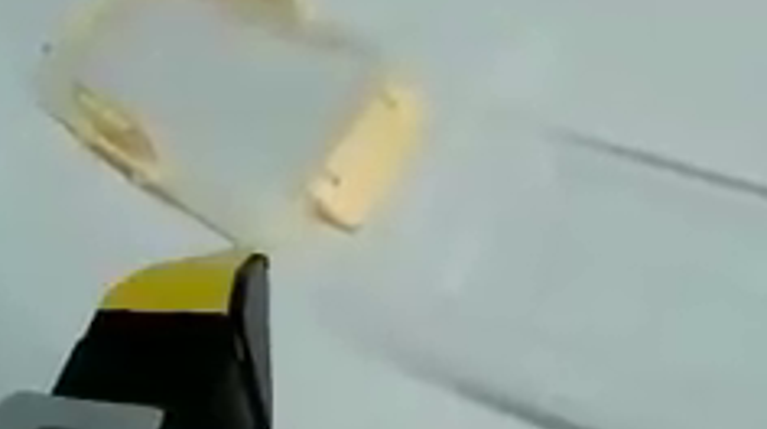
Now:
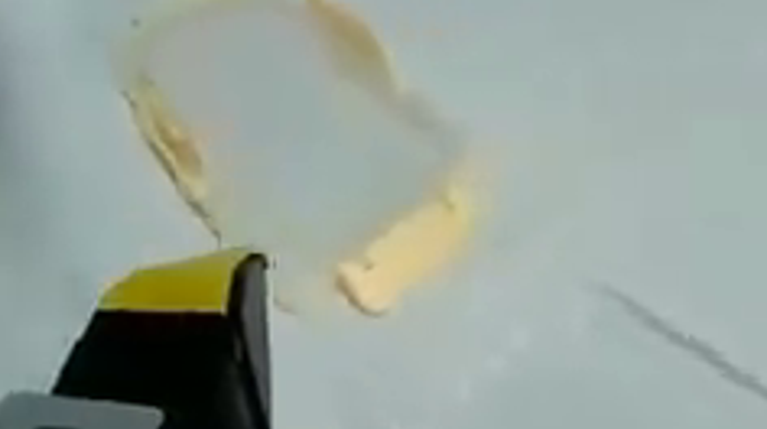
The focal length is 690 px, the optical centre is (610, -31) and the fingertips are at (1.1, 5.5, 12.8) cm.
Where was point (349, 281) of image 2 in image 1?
[322, 202]
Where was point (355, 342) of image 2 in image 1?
[343, 257]
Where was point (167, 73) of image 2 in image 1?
[97, 77]
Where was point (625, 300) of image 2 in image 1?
[585, 140]
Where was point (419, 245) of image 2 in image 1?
[375, 148]
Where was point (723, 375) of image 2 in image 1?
[698, 181]
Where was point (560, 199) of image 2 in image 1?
[492, 71]
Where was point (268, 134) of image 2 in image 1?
[206, 101]
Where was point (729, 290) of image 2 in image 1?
[676, 107]
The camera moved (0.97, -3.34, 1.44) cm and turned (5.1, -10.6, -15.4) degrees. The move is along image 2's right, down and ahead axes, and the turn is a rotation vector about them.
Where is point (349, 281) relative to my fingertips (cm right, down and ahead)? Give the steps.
Same point in image 1: (322, 202)
Lens distortion: too large to triangulate
Estimated depth ≈ 21.4 cm
Right of the camera ≈ -9.3 cm
Down from the camera ≈ 11.1 cm
From the fingertips = (right, down, depth) - fingertips = (-9.3, 11.1, 21.4) - (1.1, 5.5, 12.8) = (-10.4, 5.6, 8.6) cm
Is that point where the fingertips would close? no
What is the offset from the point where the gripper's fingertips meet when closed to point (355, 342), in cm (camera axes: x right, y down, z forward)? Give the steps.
Same point in image 1: (343, 257)
Lens distortion: too large to triangulate
Estimated depth ≈ 19.8 cm
Right of the camera ≈ -8.7 cm
Down from the camera ≈ 12.7 cm
From the fingertips = (right, down, depth) - fingertips = (-8.7, 12.7, 19.8) - (1.1, 5.5, 12.8) = (-9.8, 7.2, 7.0) cm
Is that point where the fingertips would close? no
